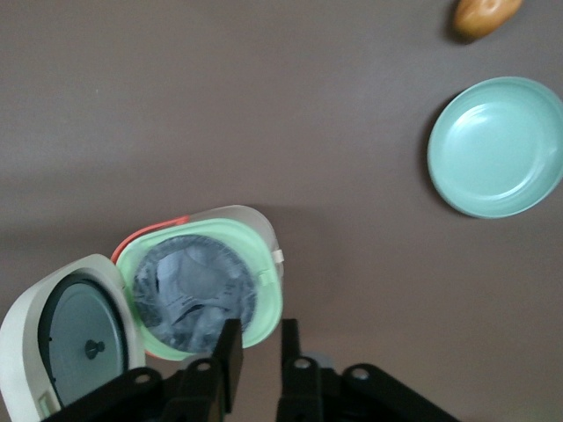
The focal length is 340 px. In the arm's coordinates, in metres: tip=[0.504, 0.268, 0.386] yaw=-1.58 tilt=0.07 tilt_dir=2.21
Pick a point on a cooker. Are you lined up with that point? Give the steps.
Cooker: at (264, 264)
Where the gripper would land: (293, 204)
Offset right in the picture ≈ -0.028 m
Offset up in the picture ≈ -0.042 m
Picture right, in the arm's axes = (cos(yaw), sin(yaw)) = (cos(-1.58), sin(-1.58)) = (-0.009, -1.000)
Picture up, in the arm's axes = (-sin(yaw), cos(yaw)) = (1.000, -0.009)
Move = offset right × picture right + offset up × picture up = -0.028 × (-0.009, -1.000) + (-0.042) × (1.000, -0.009) = (-0.042, 0.028) m
Target = tip + move = (0.504, 0.268) + (-0.042, 0.028) = (0.462, 0.296) m
Length of the move = √((-0.042)² + 0.028²) = 0.050 m
Lined up (within 0.02 m)? 0.050 ≥ 0.02, so no
